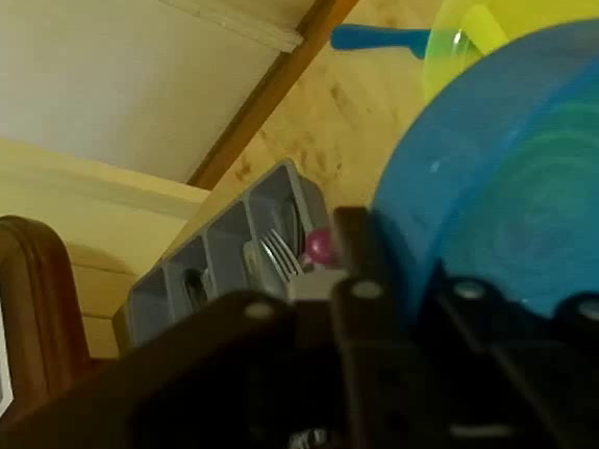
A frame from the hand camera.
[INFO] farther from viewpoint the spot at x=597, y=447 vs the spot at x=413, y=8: The spot at x=413, y=8
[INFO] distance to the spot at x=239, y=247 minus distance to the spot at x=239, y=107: -1.822 m
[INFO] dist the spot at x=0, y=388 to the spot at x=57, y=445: 0.662 m
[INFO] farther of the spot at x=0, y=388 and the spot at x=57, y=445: The spot at x=0, y=388
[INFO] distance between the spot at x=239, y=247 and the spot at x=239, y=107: 1.873 m
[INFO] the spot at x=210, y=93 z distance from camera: 2.412 m
